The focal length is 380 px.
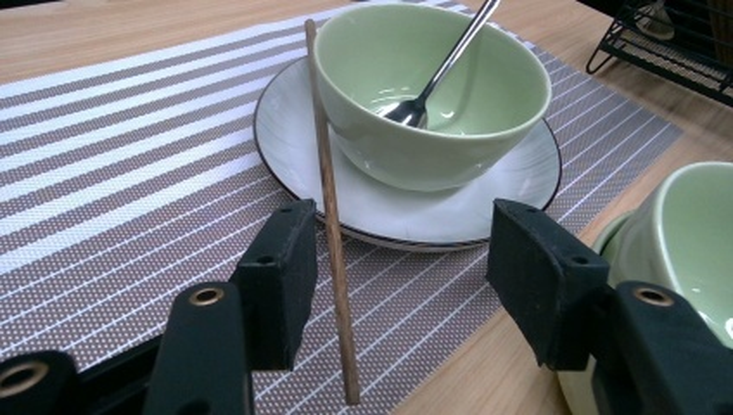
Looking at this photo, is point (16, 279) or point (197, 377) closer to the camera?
point (197, 377)

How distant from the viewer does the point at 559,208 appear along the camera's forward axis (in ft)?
0.78

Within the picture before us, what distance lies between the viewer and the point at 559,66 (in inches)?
13.93

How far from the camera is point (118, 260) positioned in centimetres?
17.9

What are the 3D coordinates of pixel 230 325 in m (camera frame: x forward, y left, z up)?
(0.061, 0.022, -0.019)

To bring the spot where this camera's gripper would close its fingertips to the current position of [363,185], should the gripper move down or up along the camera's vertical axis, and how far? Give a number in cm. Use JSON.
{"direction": "up", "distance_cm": 2.1}

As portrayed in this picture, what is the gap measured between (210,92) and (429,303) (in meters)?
0.21

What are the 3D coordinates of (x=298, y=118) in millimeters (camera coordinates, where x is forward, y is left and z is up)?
(239, 44, 58)

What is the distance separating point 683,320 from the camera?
0.06 meters

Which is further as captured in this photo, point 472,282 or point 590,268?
point 472,282

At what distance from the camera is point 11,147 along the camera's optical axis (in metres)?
0.21

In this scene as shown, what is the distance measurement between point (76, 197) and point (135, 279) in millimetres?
65

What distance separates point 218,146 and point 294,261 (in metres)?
0.18

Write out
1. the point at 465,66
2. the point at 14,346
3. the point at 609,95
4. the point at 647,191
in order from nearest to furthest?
the point at 14,346 < the point at 465,66 < the point at 647,191 < the point at 609,95

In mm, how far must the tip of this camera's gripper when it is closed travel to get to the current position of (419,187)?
87

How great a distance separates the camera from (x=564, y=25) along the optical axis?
416 millimetres

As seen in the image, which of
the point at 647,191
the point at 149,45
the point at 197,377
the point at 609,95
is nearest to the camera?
the point at 197,377

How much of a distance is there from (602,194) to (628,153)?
6.2 cm

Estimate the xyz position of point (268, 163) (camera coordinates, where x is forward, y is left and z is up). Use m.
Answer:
(0.189, 0.050, 0.023)

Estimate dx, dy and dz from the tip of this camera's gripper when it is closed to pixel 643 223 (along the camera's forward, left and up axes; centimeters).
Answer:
(0.0, -7.5, 0.3)

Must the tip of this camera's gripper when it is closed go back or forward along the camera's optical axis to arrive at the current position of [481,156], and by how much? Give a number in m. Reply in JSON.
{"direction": "forward", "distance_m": 0.056}

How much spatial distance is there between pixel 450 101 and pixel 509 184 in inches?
2.65

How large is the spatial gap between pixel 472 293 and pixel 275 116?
15.2 cm

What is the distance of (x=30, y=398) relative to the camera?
4.9cm

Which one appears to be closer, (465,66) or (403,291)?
(403,291)

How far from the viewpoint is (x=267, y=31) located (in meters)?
0.33

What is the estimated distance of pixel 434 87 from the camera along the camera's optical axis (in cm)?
22.7
